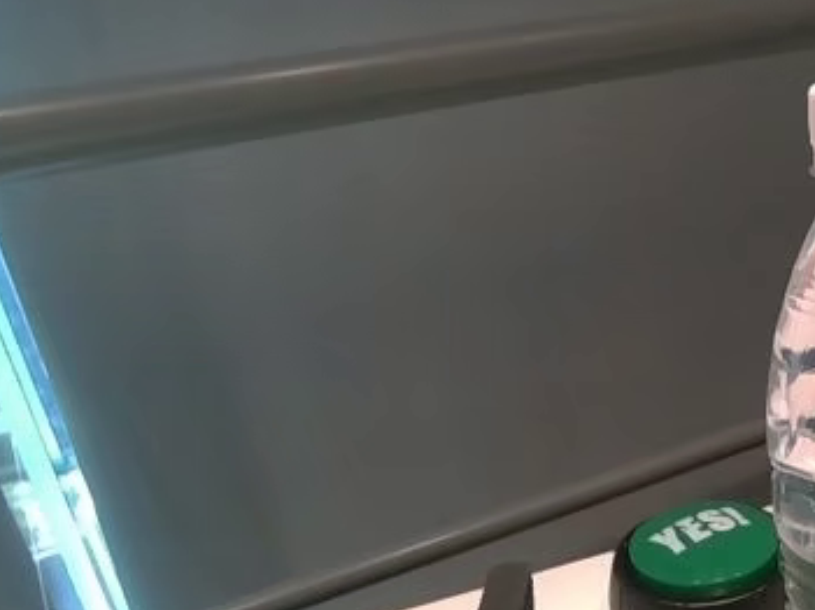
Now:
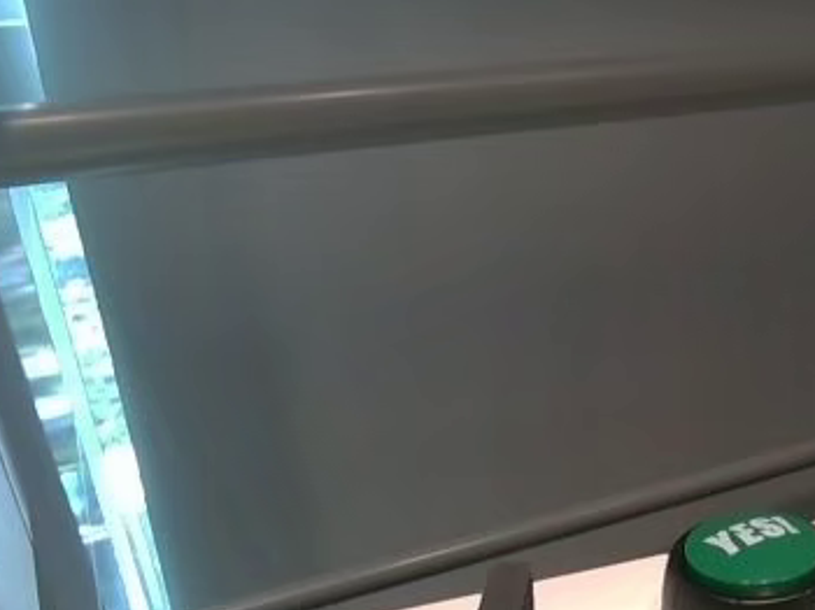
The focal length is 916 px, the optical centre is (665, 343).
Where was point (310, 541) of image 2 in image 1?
[276, 543]
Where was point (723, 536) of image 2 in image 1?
[668, 533]
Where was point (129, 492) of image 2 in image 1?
[79, 505]
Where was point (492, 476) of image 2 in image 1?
[460, 464]
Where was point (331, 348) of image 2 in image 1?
[281, 344]
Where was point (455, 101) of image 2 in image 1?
[376, 78]
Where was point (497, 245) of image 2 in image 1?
[446, 227]
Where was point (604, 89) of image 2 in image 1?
[536, 56]
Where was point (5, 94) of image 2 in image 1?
out of view
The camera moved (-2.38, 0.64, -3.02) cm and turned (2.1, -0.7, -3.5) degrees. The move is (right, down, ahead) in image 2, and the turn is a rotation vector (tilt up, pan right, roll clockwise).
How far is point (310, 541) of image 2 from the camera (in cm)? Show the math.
Match in image 1: (276, 543)
Lens distortion: small
Without the rotation = (276, 543) rotated by (-2.1, 0.7, 3.5) degrees = (273, 553)
Shift in x = 273 - 310 = -37 px
Pixels from centre = 273 - 665 = -392 px
Depth = (focal length * move right - pixels from centre * move ahead) / shift = (916 * (-2.38) - (-392) * (-3.02)) / (-37) = (-2180.08 - 1183.84) / (-37) = -3363.92 / (-37) = 90.9 cm
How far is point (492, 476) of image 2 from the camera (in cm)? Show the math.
Match in image 1: (460, 464)
Lens distortion: small
Without the rotation = (460, 464) rotated by (-2.1, 0.7, 3.5) degrees = (463, 485)
Shift in x = 463 - 492 = -29 px
Pixels from centre = 463 - 665 = -202 px
Depth = (focal length * move right - pixels from centre * move ahead) / shift = (916 * (-2.38) - (-202) * (-3.02)) / (-29) = (-2180.08 - 610.04) / (-29) = -2790.12 / (-29) = 96.2 cm
